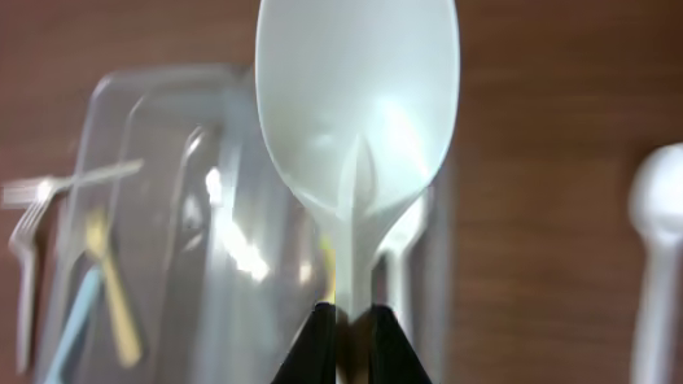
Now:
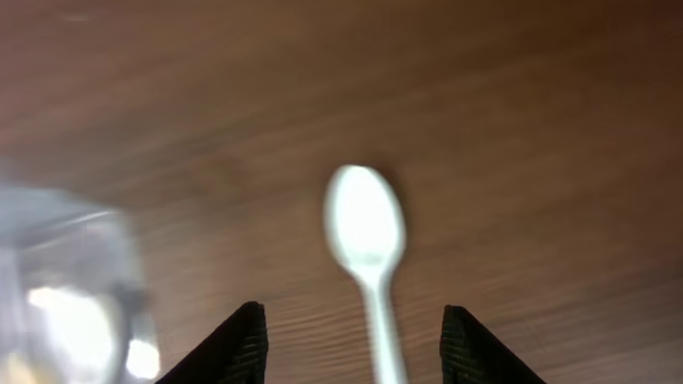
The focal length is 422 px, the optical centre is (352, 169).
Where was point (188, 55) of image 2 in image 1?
[533, 11]
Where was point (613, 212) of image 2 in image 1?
out of view
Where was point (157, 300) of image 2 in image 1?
[459, 202]
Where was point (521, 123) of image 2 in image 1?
out of view
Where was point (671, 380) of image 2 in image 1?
out of view
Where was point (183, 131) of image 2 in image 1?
[514, 74]
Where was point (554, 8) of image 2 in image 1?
out of view
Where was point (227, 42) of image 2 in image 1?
[573, 7]
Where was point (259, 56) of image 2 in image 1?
[602, 26]
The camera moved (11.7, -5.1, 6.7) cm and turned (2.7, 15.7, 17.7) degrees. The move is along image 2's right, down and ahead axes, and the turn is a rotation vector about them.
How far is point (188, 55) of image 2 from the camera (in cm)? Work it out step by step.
In image 1: (533, 11)
Lens distortion: small
Without the rotation = (533, 11) rotated by (-2.7, -15.7, -17.7) degrees = (359, 15)
Parallax in x = 359 - 188 = 171 px
Pixels from centre = 359 - 352 = 7 px
Depth = (focal length * move right - pixels from centre * move ahead) / parallax = (422 * 11.7 - 7 * 6.7) / 171 = (4937.4 - 46.9) / 171 = 4890.5 / 171 = 28.6 cm
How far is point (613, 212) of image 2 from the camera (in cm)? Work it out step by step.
In image 1: out of view, so can't triangulate
Estimated depth ≈ 23.2 cm
